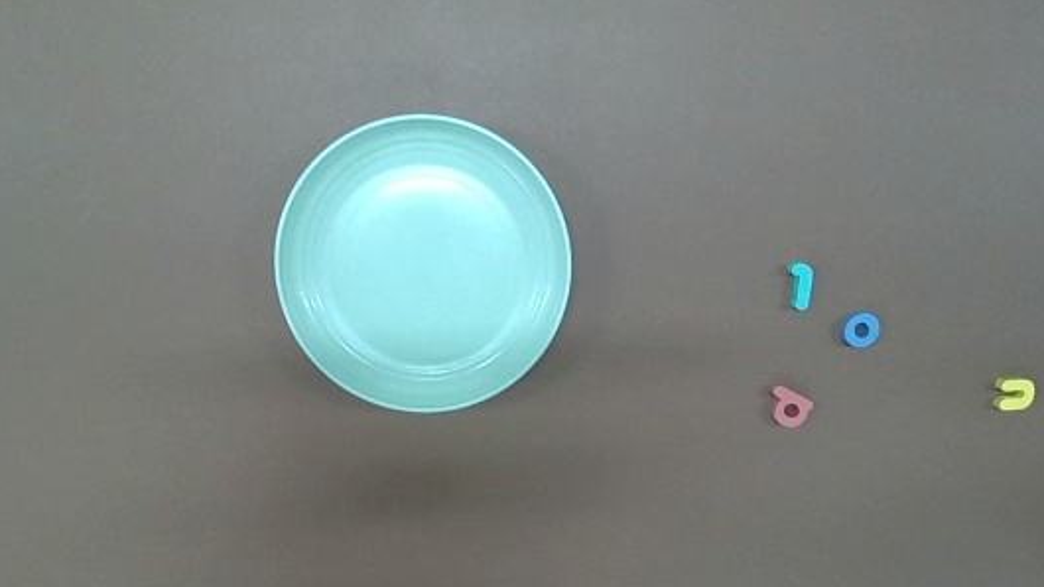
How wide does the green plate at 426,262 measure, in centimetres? 20 cm or so.
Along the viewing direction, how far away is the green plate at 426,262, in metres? Close to 0.53 m.
